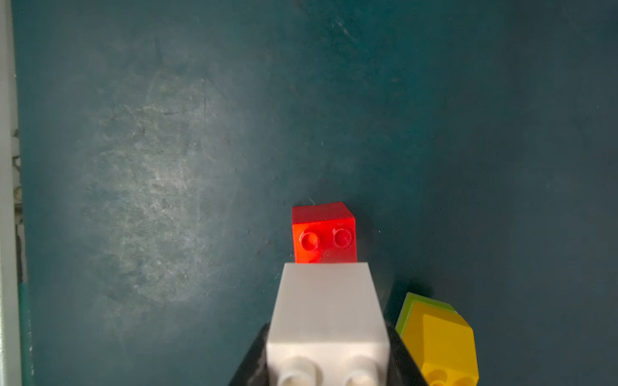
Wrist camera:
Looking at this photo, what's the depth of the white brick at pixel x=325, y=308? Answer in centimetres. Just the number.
8.5
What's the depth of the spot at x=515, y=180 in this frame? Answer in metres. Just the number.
0.195
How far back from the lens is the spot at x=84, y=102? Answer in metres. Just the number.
0.161
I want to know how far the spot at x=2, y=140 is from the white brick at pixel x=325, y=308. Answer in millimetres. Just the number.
198
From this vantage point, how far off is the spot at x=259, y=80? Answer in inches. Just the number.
6.6
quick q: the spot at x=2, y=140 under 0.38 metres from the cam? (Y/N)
Y
